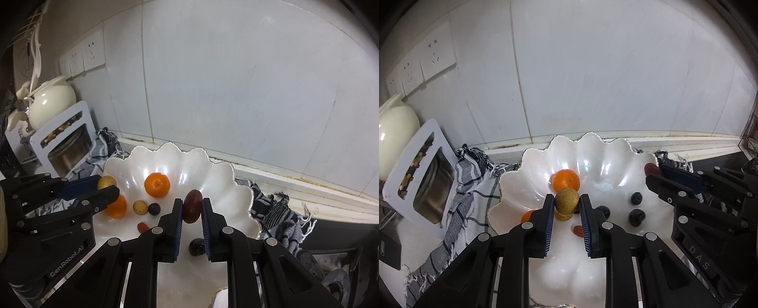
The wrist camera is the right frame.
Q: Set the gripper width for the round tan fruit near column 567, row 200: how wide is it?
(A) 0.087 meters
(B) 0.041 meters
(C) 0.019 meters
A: (C)
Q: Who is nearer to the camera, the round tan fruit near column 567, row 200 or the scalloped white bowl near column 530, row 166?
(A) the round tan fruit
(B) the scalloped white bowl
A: (A)
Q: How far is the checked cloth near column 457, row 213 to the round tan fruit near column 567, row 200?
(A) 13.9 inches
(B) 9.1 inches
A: (B)
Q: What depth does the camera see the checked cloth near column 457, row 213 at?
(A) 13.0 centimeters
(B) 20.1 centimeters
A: (B)
